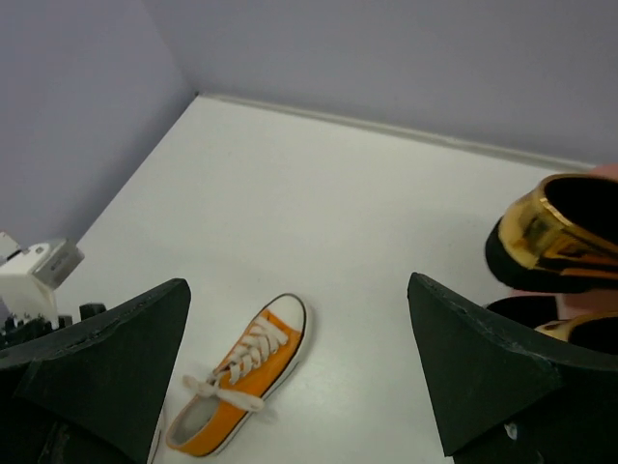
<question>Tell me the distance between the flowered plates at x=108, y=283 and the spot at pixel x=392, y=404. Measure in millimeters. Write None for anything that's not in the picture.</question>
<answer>None</answer>
<question>what depth is the spot at pixel x=135, y=357 at
Measure in millimeters.</question>
<answer>Approximately 103 millimetres.</answer>
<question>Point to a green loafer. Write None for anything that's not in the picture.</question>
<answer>None</answer>
<question>depth from camera for the gold loafer at x=555, y=237
Measure in millimeters. Write None for anything that's not in the picture.</question>
<answer>Approximately 276 millimetres.</answer>
